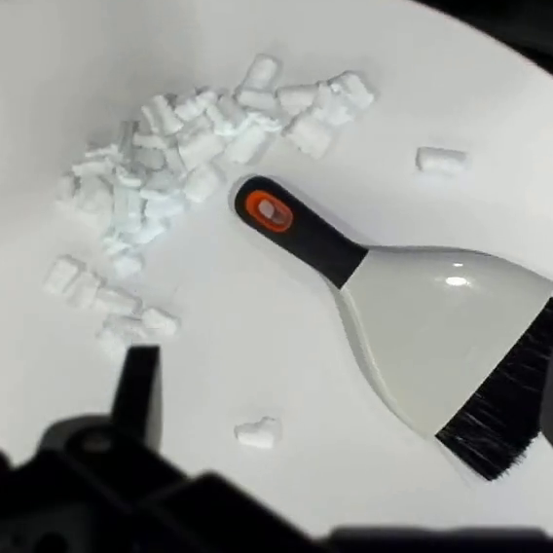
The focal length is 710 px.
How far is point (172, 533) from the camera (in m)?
0.088
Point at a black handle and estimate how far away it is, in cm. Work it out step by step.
Location: (273, 210)
Endpoints: (240, 187), (354, 271)
Size in pixels = √((354 - 240)² + (271 - 187)²) = 142 px
True size ≈ 10.3 cm
Depth = focal length · true size / size in pixels = 710 · 10.3 / 142 = 51.5 cm
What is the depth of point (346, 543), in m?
0.098
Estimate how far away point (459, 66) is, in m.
0.506
